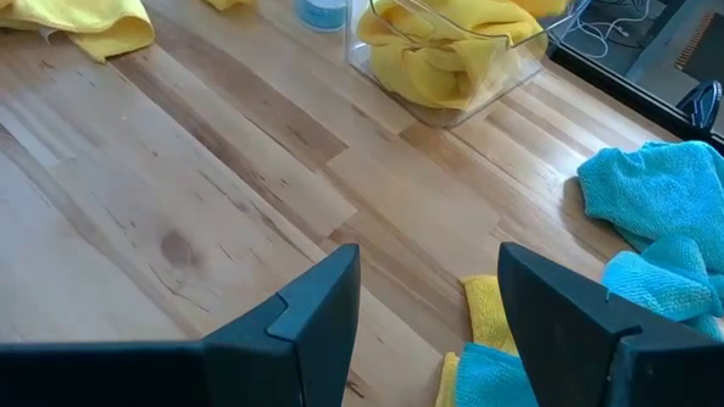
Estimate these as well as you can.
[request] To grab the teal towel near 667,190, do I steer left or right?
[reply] I'm going with right.
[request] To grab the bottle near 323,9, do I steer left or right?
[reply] I'm going with left.
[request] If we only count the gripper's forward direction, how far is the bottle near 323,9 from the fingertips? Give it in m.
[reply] Still 0.360 meters.
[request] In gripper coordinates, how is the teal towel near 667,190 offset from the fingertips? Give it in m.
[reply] The gripper should go 0.228 meters to the right, 0.066 meters down and 0.232 meters forward.
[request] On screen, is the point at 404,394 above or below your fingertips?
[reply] In the camera image, the point at 404,394 is below the fingertips.
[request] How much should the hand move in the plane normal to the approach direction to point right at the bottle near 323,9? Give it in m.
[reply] To center the bottle near 323,9 on the tool axis, the gripper moves 0.091 meters to the left and 0.090 meters up.
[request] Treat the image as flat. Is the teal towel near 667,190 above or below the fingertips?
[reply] The teal towel near 667,190 appears above the fingertips in the image.
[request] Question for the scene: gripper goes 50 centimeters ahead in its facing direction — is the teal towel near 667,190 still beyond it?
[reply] nope
